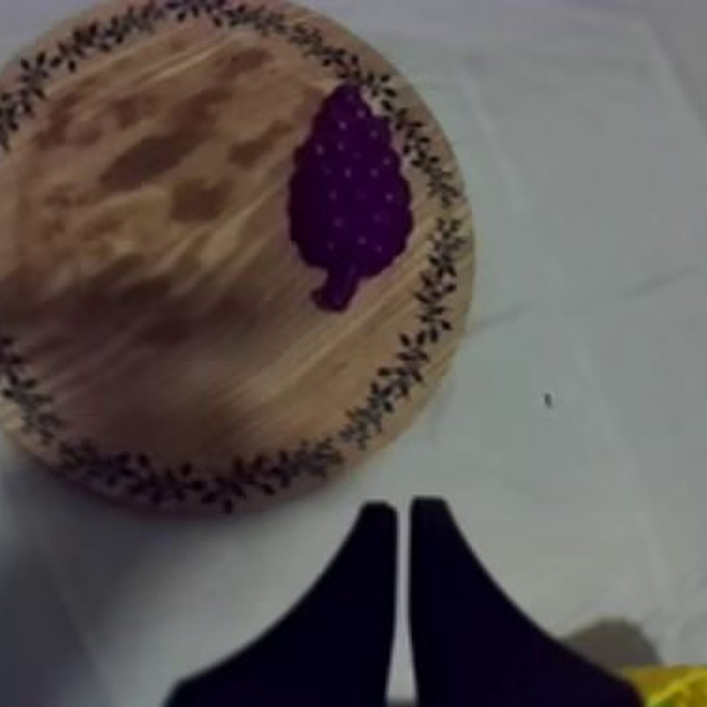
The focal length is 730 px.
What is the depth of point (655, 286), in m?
0.50
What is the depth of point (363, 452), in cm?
38.1
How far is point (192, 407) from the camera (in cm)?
35.6
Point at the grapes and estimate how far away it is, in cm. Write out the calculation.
Pixel: (350, 190)
Endpoints: (288, 214), (402, 176)
Apparent size = √((402 − 288)² + (214 − 176)²) = 120 px
Actual size ≈ 6.5 cm
Depth = focal length × actual size / apparent size = 730 × 6.5 / 120 = 39.5 cm
